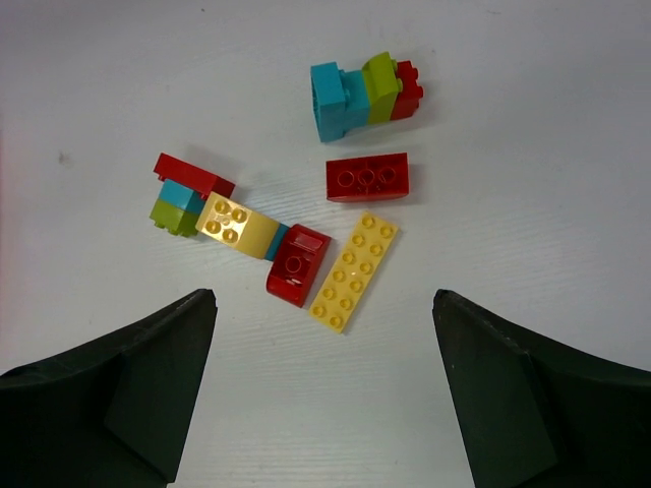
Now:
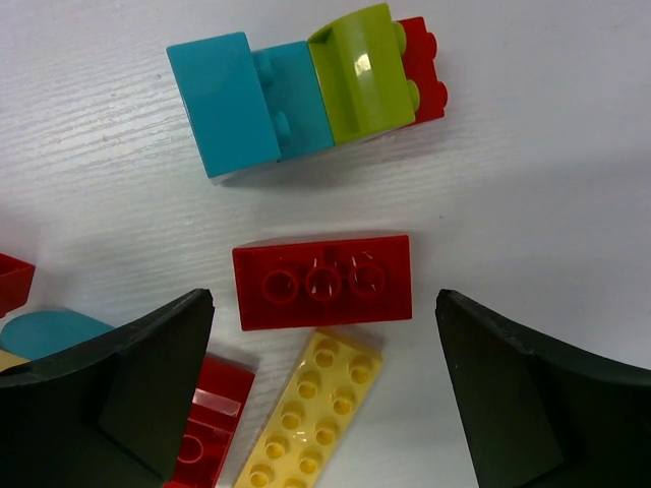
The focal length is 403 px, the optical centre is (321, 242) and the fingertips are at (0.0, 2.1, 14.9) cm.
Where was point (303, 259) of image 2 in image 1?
[357, 165]
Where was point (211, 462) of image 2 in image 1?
[303, 272]
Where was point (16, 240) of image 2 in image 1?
[227, 172]
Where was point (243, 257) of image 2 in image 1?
[330, 165]
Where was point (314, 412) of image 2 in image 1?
[360, 254]
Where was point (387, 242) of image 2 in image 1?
[396, 156]
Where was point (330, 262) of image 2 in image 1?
[369, 167]
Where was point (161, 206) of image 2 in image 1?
[296, 156]
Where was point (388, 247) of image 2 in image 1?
[397, 159]
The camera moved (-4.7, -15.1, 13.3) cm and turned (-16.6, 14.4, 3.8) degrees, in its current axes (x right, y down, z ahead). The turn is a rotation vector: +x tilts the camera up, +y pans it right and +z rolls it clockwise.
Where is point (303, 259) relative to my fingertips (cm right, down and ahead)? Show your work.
In image 1: (357, 165)
Lens distortion: small
With the camera's turn undone = (357, 165) rotated by (16.6, -14.4, -3.8) degrees = (243, 32)
Disparity in y = 32 - 259 = -227 px
Pixels from centre = 32 - 242 = -210 px
Depth = (focal length × move down - pixels from centre × move ahead) / disparity = (403 × (-15.1) - (-210) × 13.3) / (-227) = (-6085.3 - (-2793)) / (-227) = -3292.3 / (-227) = 14.5 cm
Right of the camera = (x - centre x) × depth / focal length = (303 - 321) × 14.5 / 403 = -0.6 cm
Down from the camera = (y - centre y) × depth / focal length = (259 - 242) × 14.5 / 403 = 0.6 cm
Offset = (right, down, depth) - fingertips = (-0.6, 0.6, 14.5) - (0.0, 2.1, 14.9) = (-0.6, -1.5, -0.4) cm
Would closing now pinch that exact spot? maybe
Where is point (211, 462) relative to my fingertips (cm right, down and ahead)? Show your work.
In image 1: (303, 272)
Lens distortion: small
With the camera's turn undone = (303, 272) rotated by (16.6, -14.4, -3.8) degrees = (194, 157)
Disparity in y = 157 - 462 = -305 px
Pixels from centre = 157 - 242 = -85 px
Depth = (focal length × move down - pixels from centre × move ahead) / disparity = (403 × (-15.1) - (-85) × 13.3) / (-305) = (-6085.3 - (-1130.5)) / (-305) = -4954.8 / (-305) = 16.2 cm
Right of the camera ≈ -4.6 cm
Down from the camera ≈ 8.9 cm
Offset = (right, down, depth) - fingertips = (-4.6, 8.9, 16.2) - (0.0, 2.1, 14.9) = (-4.6, 6.8, 1.3) cm
Would closing now pinch that exact spot? no
